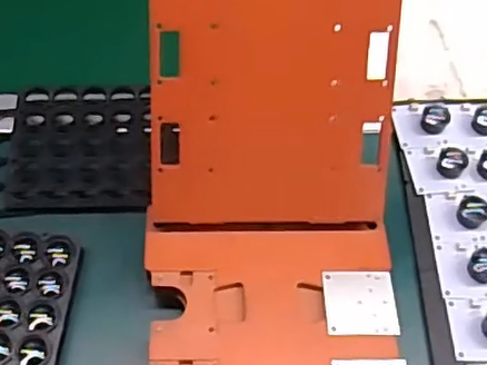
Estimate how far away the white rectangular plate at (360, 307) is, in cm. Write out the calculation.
Edges: (324, 303), (396, 304)
Physical span ~ 4.8 cm
Span in the image = sqrt((396 - 324)**2 + (304 - 303)**2) = 72 px
Focal length ~ 670 px
Depth = focal length * physical span / span in the image = 670 * 4.8 / 72 = 44.7 cm
